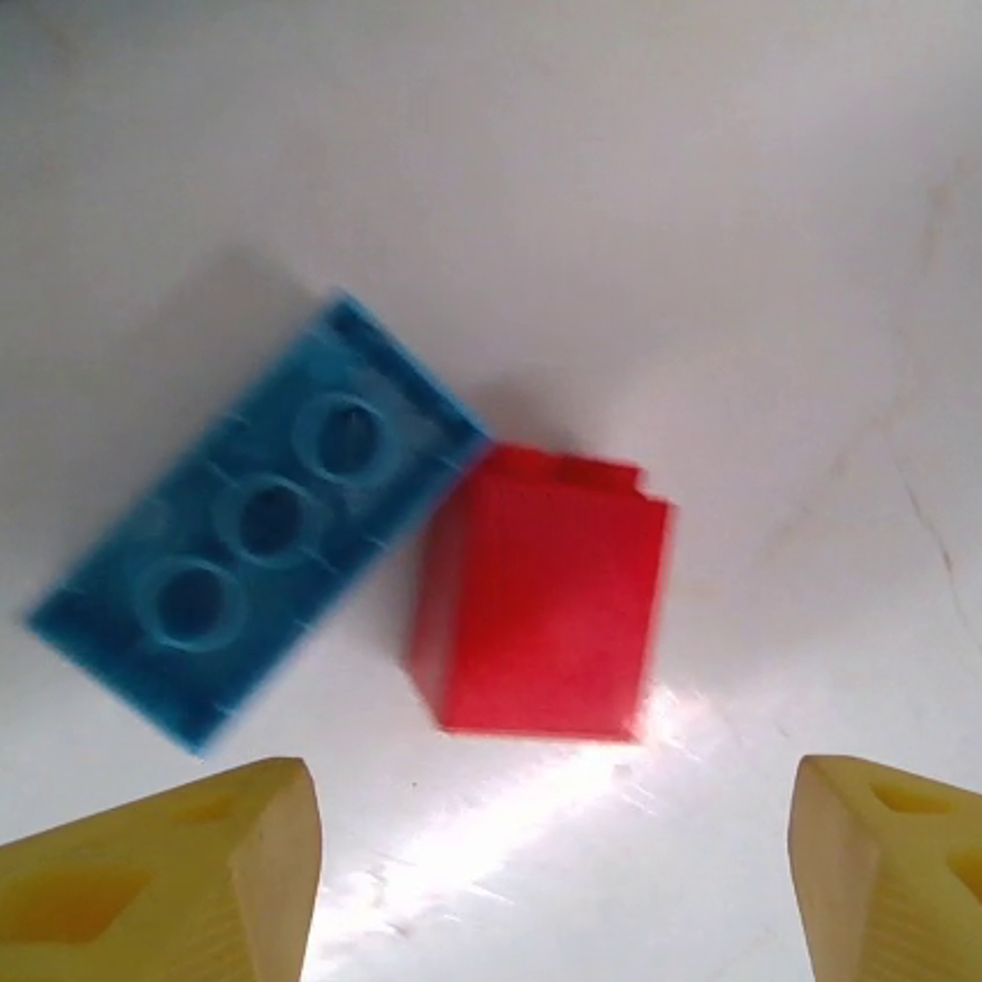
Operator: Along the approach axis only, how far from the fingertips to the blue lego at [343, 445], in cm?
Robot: 5.4 cm.
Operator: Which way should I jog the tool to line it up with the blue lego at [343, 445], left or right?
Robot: Left.
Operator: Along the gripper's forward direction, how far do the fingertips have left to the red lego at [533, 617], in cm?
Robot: 4.2 cm.
